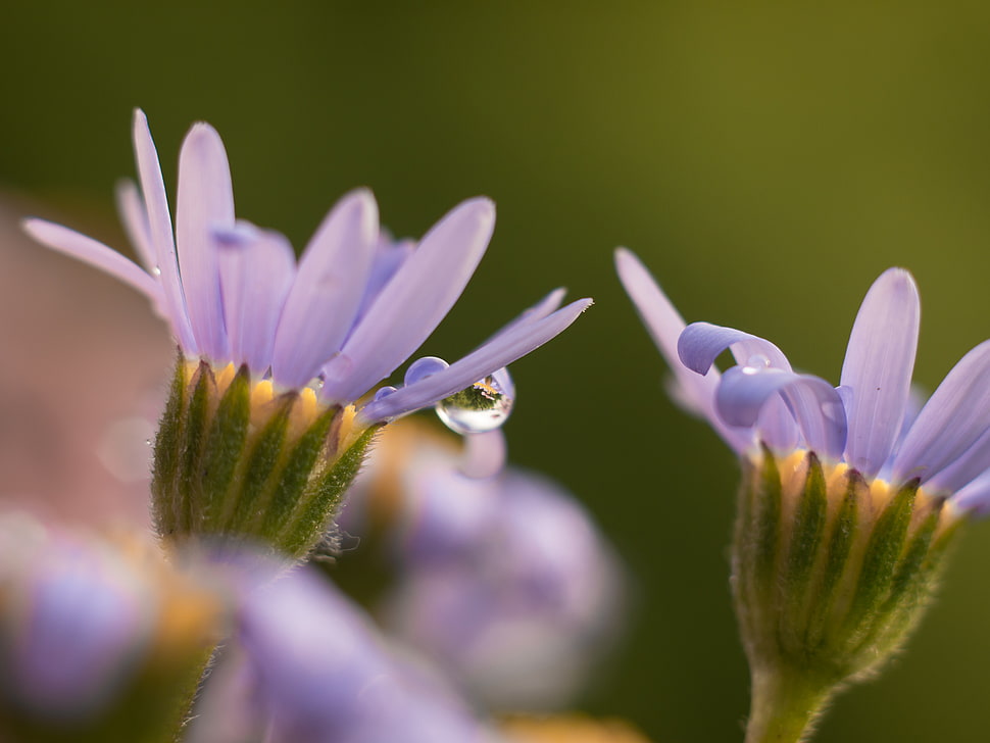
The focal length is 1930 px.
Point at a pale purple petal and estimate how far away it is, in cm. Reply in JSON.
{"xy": [160, 231], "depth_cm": 8.3}
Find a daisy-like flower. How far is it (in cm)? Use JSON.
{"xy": [286, 340], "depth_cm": 8.3}
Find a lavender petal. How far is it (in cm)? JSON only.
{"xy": [198, 230], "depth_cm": 8.3}
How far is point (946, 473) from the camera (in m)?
0.086
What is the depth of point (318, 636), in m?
0.073
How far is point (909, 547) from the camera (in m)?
0.087
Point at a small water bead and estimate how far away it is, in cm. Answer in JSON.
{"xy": [479, 405], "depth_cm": 9.0}
